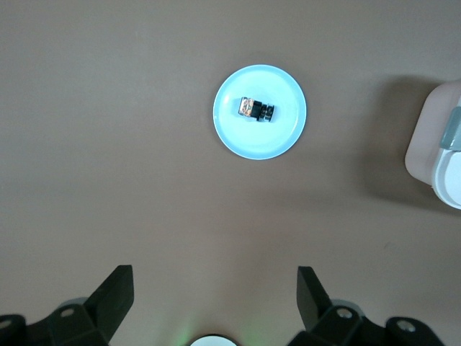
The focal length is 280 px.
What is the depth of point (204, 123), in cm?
58.4
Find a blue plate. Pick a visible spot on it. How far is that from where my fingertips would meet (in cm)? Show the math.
Where the fingertips would meet: pixel (215, 281), depth ≈ 16.4 cm
Blue plate: pixel (255, 140), depth ≈ 58.2 cm
Forward = object depth - fingertip depth = 58.2 - 16.4 = 41.8 cm
Right of the fingertips ≈ 5.7 cm
Down from the fingertips ≈ -13.7 cm
Total distance = √(forward² + right² + down²) = √(41.8² + 5.7² + (-13.7)²) = 44.4 cm
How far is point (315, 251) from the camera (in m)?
0.64
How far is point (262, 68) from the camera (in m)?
0.54
